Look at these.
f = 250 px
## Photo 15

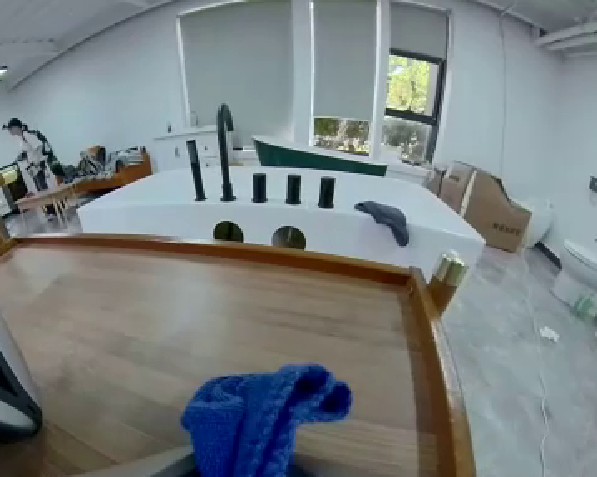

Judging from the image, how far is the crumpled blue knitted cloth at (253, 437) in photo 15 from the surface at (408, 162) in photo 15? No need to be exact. roughly 4.11m
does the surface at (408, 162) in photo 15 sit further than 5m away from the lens no
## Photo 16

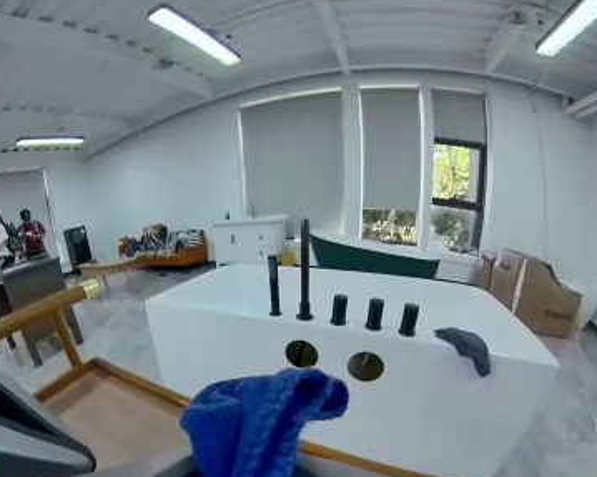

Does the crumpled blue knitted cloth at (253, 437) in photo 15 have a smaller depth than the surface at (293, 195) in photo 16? yes
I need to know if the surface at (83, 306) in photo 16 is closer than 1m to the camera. no
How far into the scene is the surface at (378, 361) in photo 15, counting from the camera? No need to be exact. roughly 0.15m
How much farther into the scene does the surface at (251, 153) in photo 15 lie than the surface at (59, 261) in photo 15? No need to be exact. roughly 3.40m
